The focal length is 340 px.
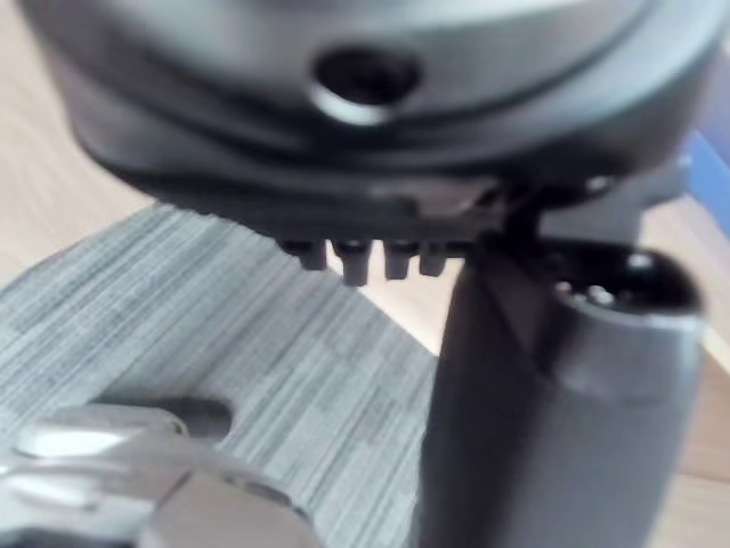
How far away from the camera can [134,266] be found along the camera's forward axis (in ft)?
1.76

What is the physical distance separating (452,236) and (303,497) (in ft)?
2.02

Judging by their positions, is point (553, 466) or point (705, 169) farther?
point (705, 169)

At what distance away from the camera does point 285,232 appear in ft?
0.22

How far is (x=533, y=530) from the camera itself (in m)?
0.05

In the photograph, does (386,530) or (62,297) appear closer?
(62,297)

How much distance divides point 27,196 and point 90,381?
0.27m

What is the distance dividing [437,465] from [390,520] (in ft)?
2.14

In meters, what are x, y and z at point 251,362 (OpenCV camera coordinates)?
(-0.218, 0.111, 0.573)

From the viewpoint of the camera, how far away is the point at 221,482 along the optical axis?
0.582ft

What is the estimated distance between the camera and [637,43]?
3.8cm

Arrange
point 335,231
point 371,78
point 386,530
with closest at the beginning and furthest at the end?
point 371,78 < point 335,231 < point 386,530

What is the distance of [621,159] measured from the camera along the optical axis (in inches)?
1.85

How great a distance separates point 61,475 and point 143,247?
0.50 metres

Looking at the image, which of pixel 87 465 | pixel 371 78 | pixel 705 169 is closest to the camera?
pixel 371 78

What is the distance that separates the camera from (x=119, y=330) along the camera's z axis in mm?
512

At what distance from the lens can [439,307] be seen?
672mm

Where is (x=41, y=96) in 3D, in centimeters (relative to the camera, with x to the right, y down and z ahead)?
(-28.8, -17.1, 27.8)

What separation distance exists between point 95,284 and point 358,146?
63.6cm

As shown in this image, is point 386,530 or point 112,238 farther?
point 386,530

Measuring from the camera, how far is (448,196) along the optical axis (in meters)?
0.05

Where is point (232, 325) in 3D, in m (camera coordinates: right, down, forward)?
(-0.251, 0.050, 0.573)
